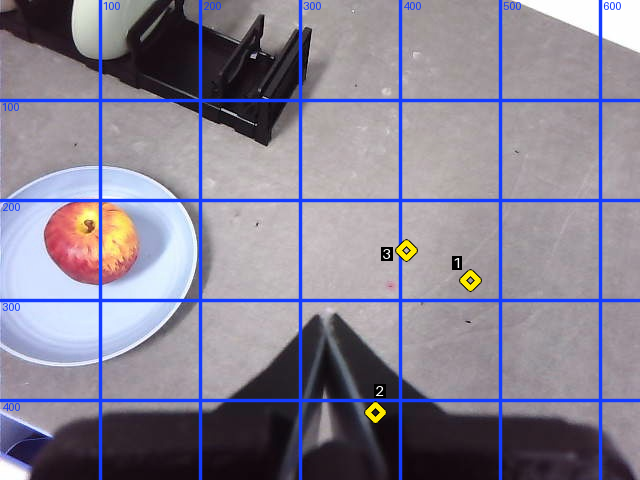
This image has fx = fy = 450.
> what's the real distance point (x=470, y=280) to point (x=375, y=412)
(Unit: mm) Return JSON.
{"answer_mm": 454}
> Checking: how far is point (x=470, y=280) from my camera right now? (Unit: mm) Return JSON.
{"answer_mm": 506}
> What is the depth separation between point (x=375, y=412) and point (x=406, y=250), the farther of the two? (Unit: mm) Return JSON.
{"answer_mm": 430}
